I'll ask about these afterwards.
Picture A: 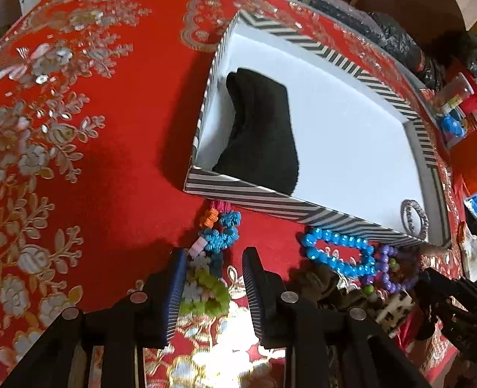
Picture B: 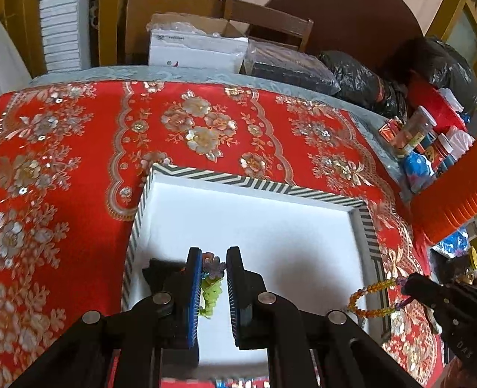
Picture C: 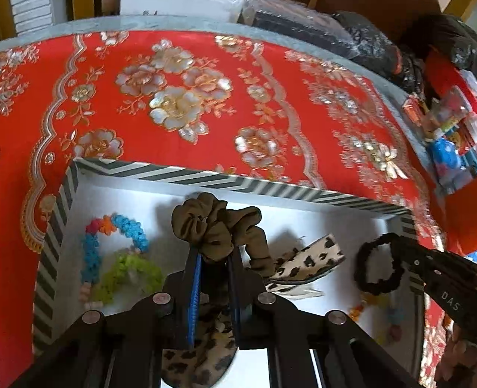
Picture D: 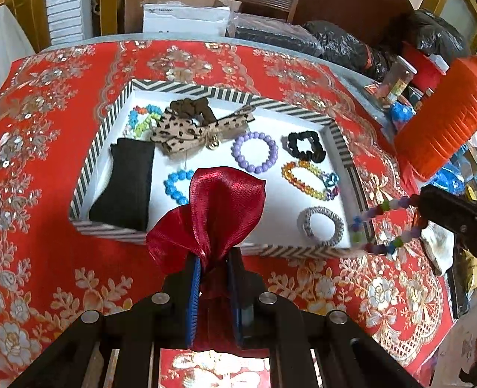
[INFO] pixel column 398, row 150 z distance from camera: 39.8 centimeters
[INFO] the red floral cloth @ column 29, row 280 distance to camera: 14.6 centimeters
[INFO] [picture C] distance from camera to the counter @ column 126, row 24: 25.6 centimeters
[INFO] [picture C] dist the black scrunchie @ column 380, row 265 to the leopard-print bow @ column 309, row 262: 13.3 centimeters
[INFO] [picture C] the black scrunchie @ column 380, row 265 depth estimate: 21.0 centimeters
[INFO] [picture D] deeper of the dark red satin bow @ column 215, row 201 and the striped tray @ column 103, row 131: The striped tray
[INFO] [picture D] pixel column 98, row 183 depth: 22.2 centimeters
